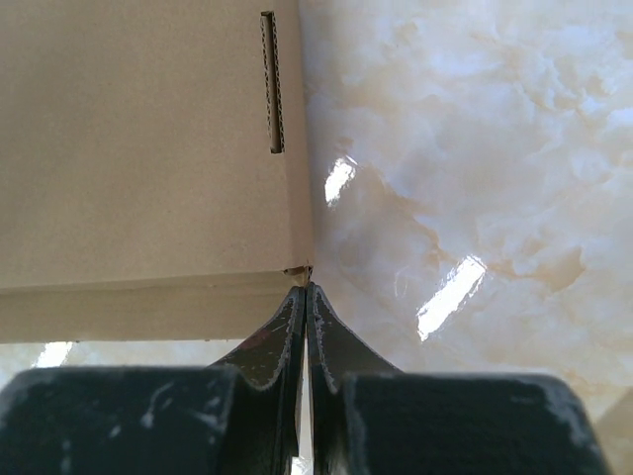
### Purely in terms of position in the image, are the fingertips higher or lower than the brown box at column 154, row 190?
lower

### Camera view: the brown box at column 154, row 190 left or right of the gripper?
left

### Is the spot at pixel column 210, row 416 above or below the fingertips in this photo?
below

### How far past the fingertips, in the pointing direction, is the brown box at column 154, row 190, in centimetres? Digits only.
2.4

